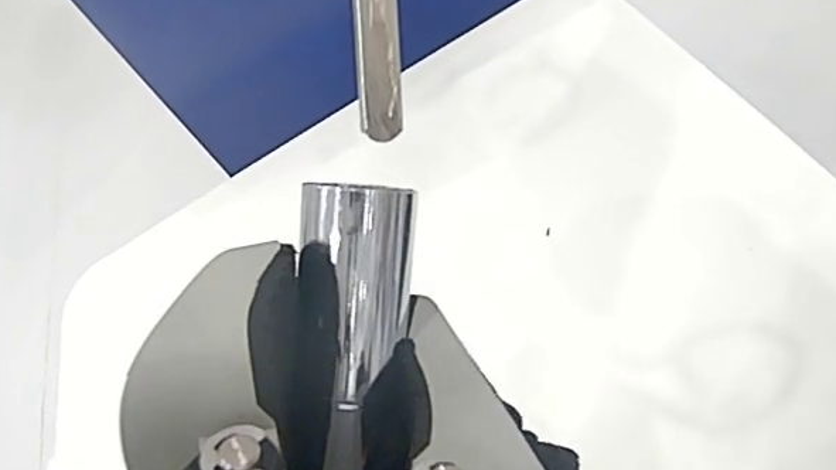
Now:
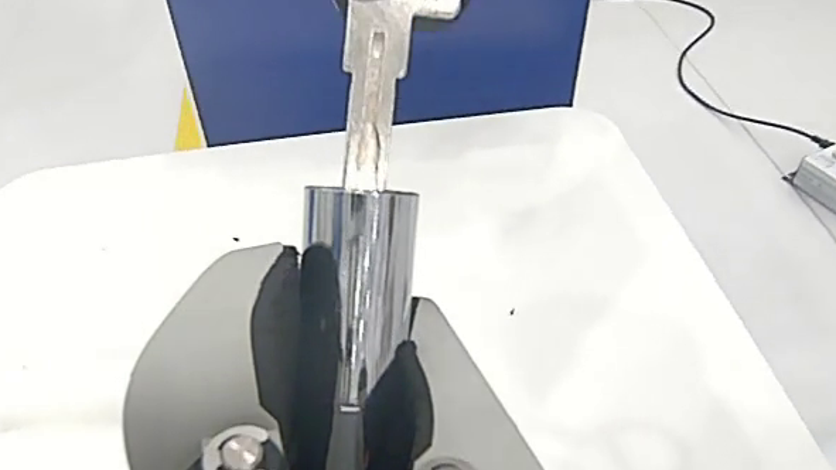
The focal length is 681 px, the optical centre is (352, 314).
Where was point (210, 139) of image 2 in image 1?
[228, 170]
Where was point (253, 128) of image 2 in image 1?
[263, 141]
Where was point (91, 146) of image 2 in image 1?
[159, 200]
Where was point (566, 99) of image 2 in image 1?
out of view
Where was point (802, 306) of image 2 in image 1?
out of view
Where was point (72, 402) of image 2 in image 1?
out of view
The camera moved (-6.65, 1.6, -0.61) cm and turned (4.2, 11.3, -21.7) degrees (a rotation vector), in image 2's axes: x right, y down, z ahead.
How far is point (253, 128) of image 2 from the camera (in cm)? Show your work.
In image 1: (263, 141)
Lens distortion: small
Without the rotation = (263, 141) rotated by (-4.2, -11.3, 21.7) degrees = (191, 141)
Parallax in x = 191 − 253 = -62 px
Pixels from centre = 191 − 352 = -161 px
Depth = (focal length × move right − pixels from centre × move ahead) / parallax = (681 × (-6.65) − (-161) × (-0.61)) / (-62) = (-4528.65 − 98.21) / (-62) = -4626.86 / (-62) = 74.6 cm
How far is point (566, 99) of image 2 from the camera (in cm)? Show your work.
In image 1: out of view, so can't triangulate
Depth ≈ 72.3 cm
